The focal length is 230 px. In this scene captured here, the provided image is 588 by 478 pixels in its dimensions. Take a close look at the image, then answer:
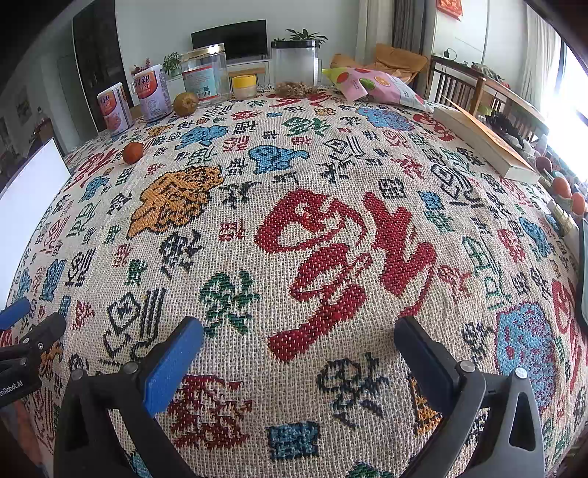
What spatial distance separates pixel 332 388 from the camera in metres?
0.092

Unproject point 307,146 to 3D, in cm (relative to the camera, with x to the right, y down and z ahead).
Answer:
(1.1, -11.0, 21.6)

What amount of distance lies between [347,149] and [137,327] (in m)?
0.239

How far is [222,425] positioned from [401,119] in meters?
0.412

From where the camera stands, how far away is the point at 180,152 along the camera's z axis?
228 millimetres

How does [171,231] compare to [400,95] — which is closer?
[171,231]

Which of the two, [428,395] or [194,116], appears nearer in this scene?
[428,395]

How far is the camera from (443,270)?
12.8 cm

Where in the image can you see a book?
(484, 141)

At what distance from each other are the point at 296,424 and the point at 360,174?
0.180m

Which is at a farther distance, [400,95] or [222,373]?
[400,95]

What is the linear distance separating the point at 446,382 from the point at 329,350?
0.195ft

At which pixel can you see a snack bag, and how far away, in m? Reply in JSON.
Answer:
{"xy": [371, 86], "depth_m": 0.297}

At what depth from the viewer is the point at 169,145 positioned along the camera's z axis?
24.4 cm

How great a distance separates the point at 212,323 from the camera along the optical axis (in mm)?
112

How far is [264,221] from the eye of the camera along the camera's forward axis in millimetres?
155

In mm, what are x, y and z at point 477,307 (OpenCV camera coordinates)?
(117, 35, 109)

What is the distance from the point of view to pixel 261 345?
0.345 ft

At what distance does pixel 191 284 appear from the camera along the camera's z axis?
0.412 feet
